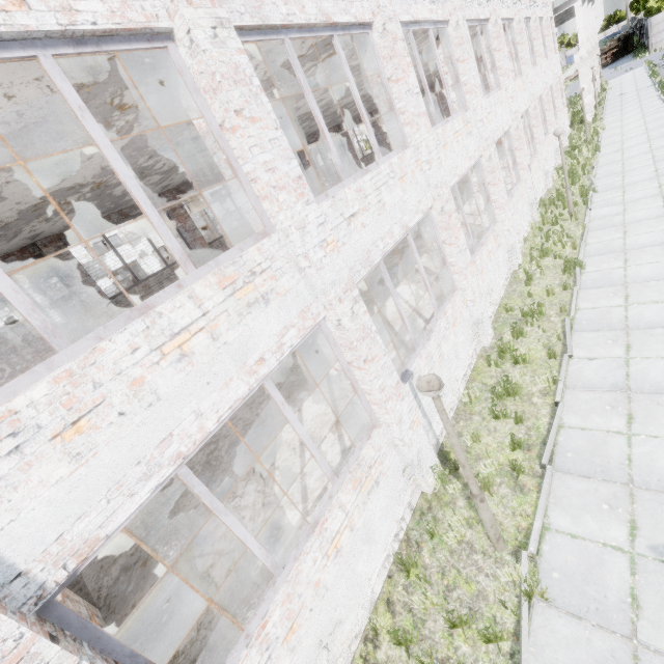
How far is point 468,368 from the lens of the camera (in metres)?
8.38

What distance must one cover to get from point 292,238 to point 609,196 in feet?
50.4

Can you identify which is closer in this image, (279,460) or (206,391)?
(206,391)

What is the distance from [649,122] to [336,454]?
85.5 ft

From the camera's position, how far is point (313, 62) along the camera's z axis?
765 centimetres

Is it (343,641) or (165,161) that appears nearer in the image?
(343,641)

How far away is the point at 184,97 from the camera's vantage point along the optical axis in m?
3.83

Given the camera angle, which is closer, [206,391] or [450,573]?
[206,391]

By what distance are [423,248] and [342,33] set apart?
9.79m

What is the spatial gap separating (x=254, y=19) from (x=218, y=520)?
7977mm

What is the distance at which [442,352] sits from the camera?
737 cm

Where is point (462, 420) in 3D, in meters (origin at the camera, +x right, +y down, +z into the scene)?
(2.88, 1.96, 7.33)

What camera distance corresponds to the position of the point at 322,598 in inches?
172

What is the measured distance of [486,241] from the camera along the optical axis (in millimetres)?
10172

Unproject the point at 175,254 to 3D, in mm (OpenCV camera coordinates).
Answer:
(-1582, -783, 3363)

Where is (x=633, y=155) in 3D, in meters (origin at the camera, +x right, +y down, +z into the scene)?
(14.43, -8.47, 15.90)

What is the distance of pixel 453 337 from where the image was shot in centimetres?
786

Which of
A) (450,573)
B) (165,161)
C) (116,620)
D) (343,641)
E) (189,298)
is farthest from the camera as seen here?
(165,161)

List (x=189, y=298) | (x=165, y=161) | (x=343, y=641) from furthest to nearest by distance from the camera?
(x=165, y=161) → (x=343, y=641) → (x=189, y=298)

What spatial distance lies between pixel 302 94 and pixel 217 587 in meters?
12.0

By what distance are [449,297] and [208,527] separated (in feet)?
23.6

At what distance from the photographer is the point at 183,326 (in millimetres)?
3260

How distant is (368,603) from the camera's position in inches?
199
